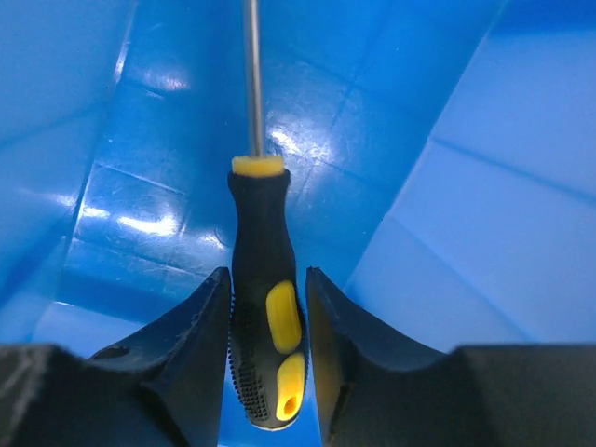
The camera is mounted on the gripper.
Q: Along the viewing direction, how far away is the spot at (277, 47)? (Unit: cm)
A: It's about 15.0 cm away.
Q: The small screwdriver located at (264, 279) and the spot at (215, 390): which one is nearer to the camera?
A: The spot at (215, 390), I think.
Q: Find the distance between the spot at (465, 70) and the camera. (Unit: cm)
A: 16.9 cm.
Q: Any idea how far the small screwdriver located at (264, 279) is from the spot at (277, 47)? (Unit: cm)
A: The distance is about 8.6 cm.
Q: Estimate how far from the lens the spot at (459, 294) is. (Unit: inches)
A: Depth: 5.3 in.
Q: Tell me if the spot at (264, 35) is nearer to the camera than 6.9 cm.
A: No
